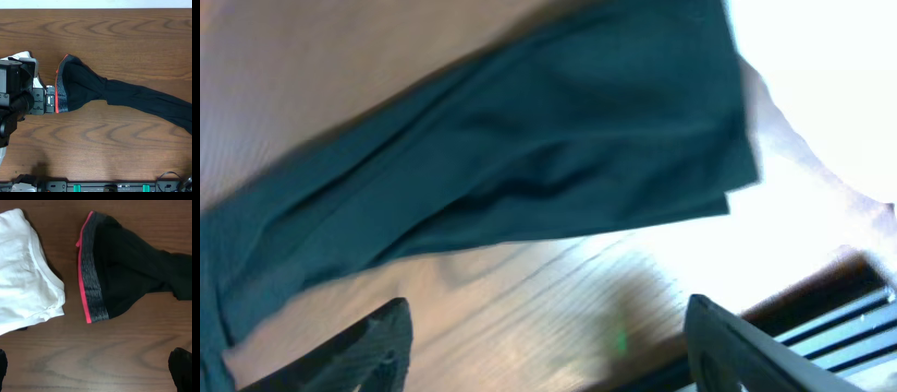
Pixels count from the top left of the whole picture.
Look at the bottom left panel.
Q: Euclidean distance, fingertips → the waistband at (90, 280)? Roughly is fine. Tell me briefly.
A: I'd put it at 0.28 meters.
